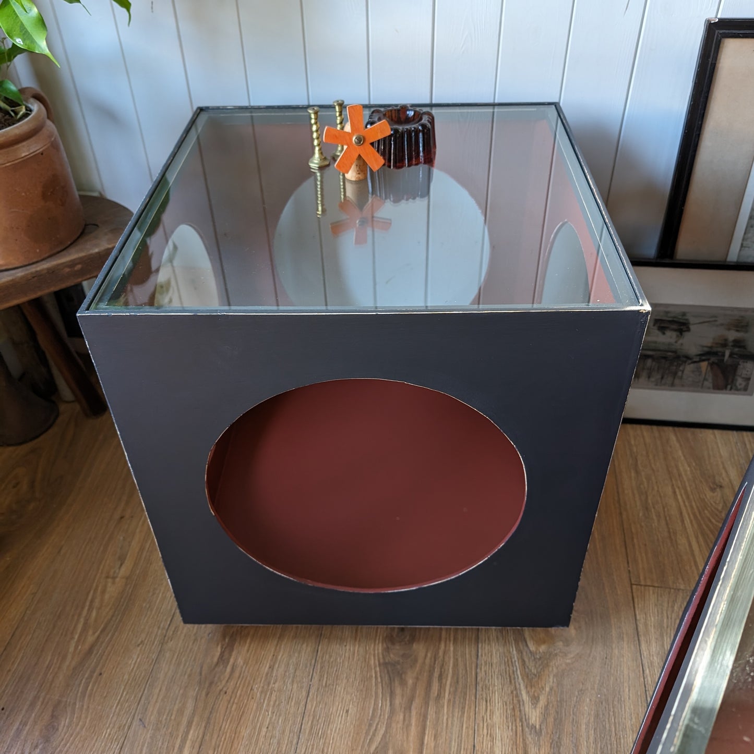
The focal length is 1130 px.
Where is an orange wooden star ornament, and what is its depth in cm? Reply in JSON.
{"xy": [357, 140], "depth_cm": 118.9}
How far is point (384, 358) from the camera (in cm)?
101.4
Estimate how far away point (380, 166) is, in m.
1.21
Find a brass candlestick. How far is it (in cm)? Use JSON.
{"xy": [317, 142], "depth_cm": 123.8}
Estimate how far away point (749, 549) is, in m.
0.88
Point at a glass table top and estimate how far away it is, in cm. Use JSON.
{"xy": [369, 226], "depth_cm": 111.1}
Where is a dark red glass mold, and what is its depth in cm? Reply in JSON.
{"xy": [406, 136], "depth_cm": 120.9}
